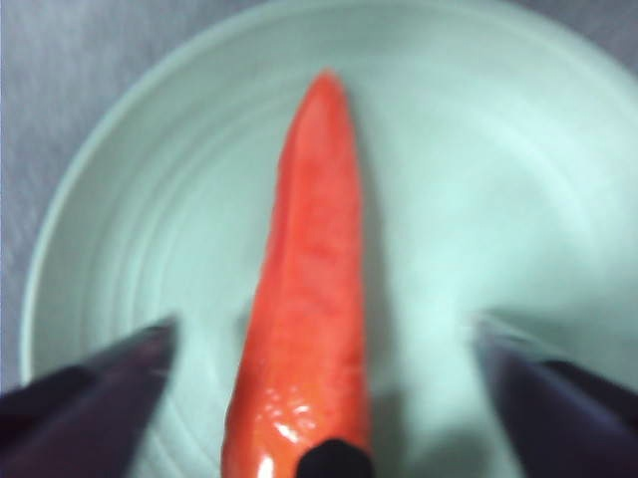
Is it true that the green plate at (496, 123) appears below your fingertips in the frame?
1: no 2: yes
1
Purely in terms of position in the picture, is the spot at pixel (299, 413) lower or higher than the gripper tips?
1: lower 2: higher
1
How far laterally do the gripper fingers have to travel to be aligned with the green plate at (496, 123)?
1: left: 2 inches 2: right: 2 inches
2
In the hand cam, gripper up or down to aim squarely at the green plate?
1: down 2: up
2
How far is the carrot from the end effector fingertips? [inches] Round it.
1 inch
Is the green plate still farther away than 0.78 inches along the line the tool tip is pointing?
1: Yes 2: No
1
